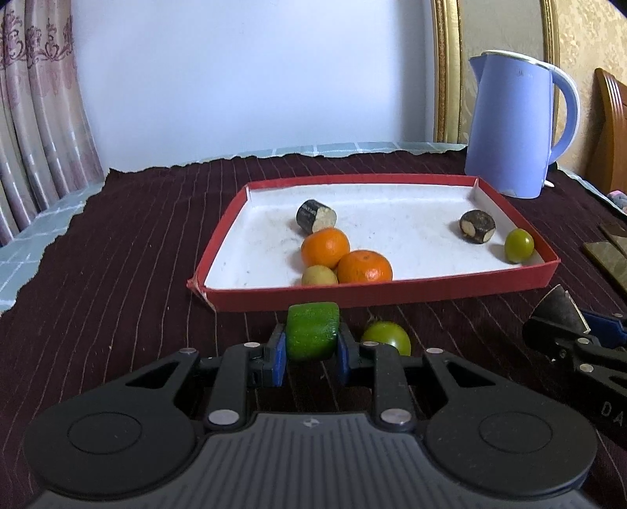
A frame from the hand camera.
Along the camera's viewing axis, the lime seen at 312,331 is 0.134 meters out.
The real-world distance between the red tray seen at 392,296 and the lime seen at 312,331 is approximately 0.100 meters.
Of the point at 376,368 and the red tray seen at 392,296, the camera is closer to the point at 376,368.
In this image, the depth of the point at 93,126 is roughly 0.817 meters.
